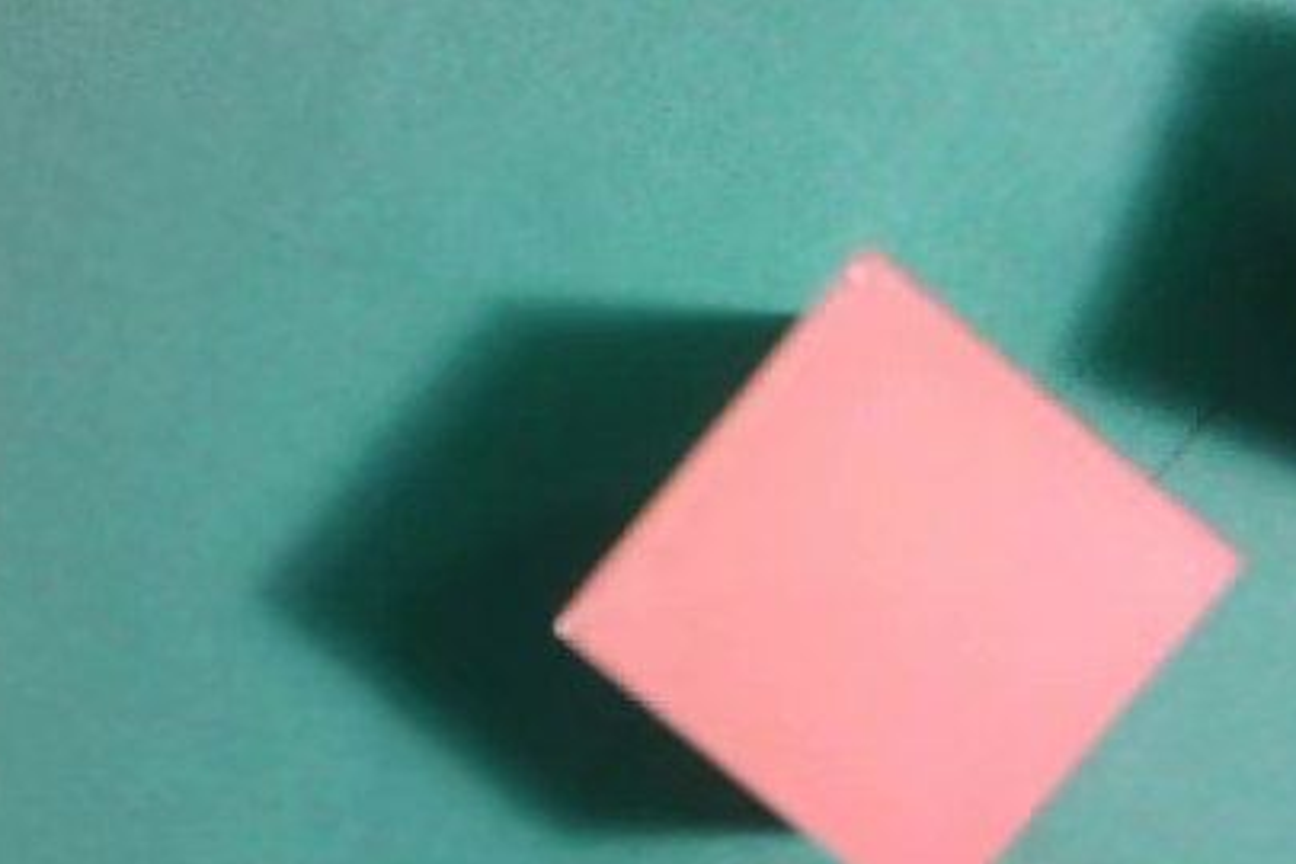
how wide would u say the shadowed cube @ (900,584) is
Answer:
It measures about 3.1 centimetres.
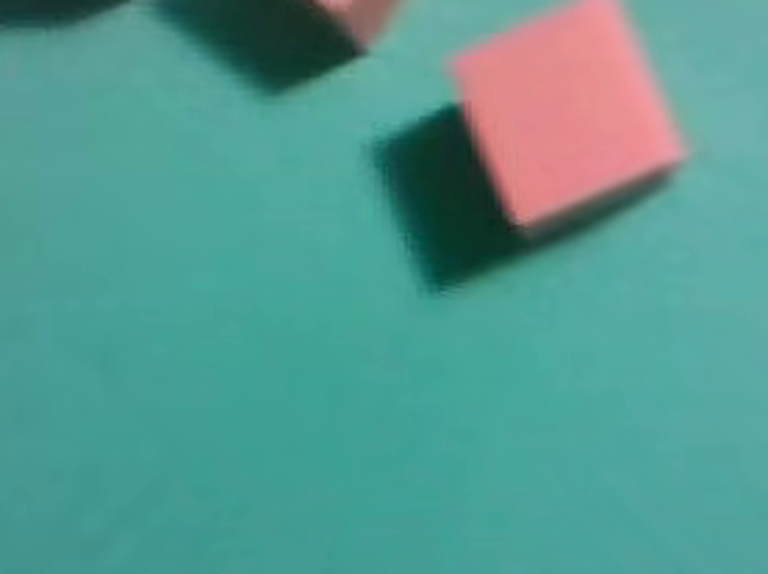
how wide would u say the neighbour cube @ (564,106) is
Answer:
It measures about 3.0 centimetres.
